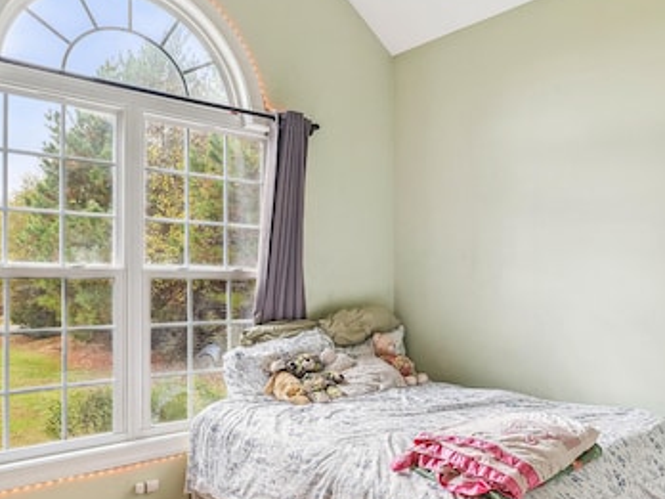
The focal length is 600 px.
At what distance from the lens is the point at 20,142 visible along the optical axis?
284 cm

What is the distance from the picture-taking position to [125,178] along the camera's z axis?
306 centimetres

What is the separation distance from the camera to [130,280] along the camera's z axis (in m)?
3.05

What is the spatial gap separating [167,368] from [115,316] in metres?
0.38

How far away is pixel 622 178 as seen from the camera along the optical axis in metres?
2.81

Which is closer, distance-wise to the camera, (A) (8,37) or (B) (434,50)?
(A) (8,37)

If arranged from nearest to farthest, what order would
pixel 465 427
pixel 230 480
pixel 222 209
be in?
pixel 465 427 → pixel 230 480 → pixel 222 209

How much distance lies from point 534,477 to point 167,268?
2.15 meters

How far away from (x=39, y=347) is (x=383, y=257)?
2059 millimetres

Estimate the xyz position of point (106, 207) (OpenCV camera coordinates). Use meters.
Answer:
(-1.07, -0.19, 3.06)

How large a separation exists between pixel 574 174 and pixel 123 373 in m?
2.48

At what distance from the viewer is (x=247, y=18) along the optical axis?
3.45 m

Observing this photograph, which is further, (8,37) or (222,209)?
(222,209)

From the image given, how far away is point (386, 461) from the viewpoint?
6.55ft

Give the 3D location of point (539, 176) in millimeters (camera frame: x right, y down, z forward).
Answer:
(1142, -400, 3179)

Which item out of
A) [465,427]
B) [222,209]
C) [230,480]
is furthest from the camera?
[222,209]

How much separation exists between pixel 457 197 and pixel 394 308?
90 centimetres

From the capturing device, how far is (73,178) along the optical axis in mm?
2966

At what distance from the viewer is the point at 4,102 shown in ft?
9.20

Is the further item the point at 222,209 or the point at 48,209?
the point at 222,209

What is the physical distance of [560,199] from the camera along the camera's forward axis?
3073mm

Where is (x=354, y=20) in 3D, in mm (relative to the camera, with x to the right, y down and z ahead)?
(160, -1477, 3965)

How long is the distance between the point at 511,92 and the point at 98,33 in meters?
2.13
